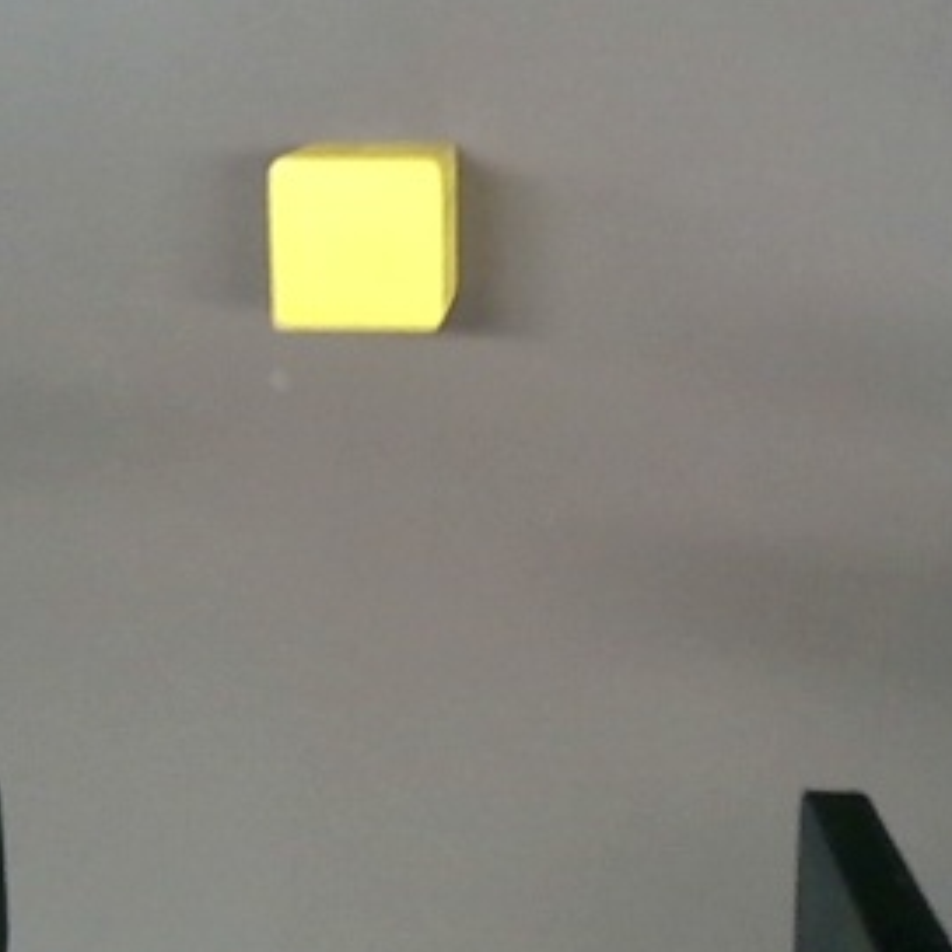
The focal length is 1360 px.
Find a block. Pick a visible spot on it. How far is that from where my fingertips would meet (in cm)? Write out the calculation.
Where the fingertips would meet: pixel (413, 824), depth ≈ 16.4 cm
Block: pixel (358, 236), depth ≈ 38.7 cm
Ahead = object depth - fingertip depth = 38.7 - 16.4 = 22.3 cm
Right of the fingertips ≈ -3.0 cm
Down from the fingertips ≈ -8.7 cm
Straight-line distance = √(ahead² + right² + down²) = √(22.3² + (-3.0)² + (-8.7)²) = 24.1 cm
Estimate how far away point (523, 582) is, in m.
0.460
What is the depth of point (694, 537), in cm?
45.2
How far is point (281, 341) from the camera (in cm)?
44.8
